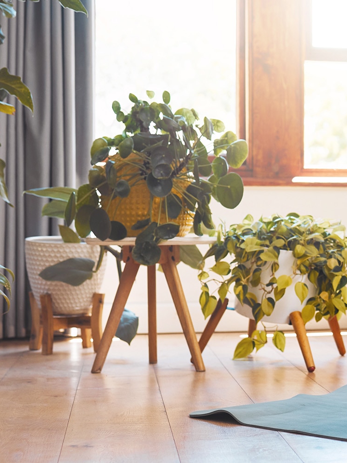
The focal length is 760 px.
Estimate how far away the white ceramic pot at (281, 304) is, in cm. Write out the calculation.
Endpoints: (292, 252), (242, 315)
Physical size ~ 25.5 cm
Size in pixels = sqrt((292 - 242)**2 + (315 - 252)**2) = 80 px
Depth = focal length * physical size / size in pixels = 760 * 25.5 / 80 = 242.2 cm
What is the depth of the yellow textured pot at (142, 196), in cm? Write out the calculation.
Endpoints: (107, 213), (193, 214)
Physical size ~ 26.4 cm
Size in pixels = sqrt((193 - 107)**2 + (214 - 213)**2) = 86 px
Depth = focal length * physical size / size in pixels = 760 * 26.4 / 86 = 233.3 cm
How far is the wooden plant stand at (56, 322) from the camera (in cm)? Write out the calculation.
Endpoints: (32, 323), (101, 323)
Physical size ~ 25.4 cm
Size in pixels = 101 - 32 = 69 px
Depth = focal length * physical size / size in pixels = 760 * 25.4 / 69 = 279.8 cm
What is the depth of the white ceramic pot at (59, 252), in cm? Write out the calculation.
Endpoints: (26, 265), (106, 265)
Physical size ~ 29.8 cm
Size in pixels = 106 - 26 = 80 px
Depth = focal length * physical size / size in pixels = 760 * 29.8 / 80 = 283.1 cm
